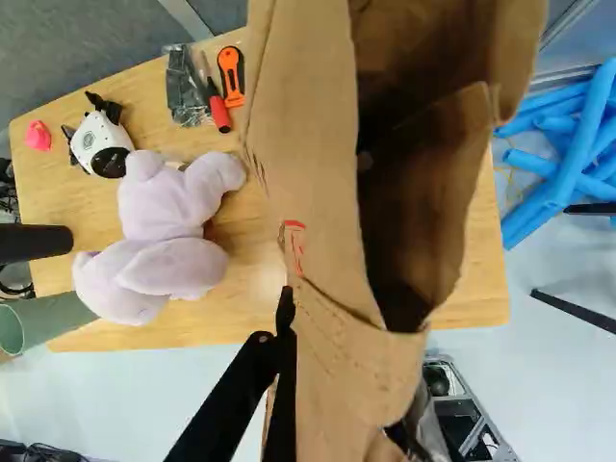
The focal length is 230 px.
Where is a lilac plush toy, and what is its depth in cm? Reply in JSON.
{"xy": [165, 232], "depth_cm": 34.8}
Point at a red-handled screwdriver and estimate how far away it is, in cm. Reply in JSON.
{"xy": [218, 108], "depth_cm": 41.7}
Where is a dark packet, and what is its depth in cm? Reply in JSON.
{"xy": [185, 87], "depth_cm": 43.2}
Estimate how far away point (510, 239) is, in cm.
96.4
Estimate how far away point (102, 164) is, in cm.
42.9
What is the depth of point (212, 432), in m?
0.083
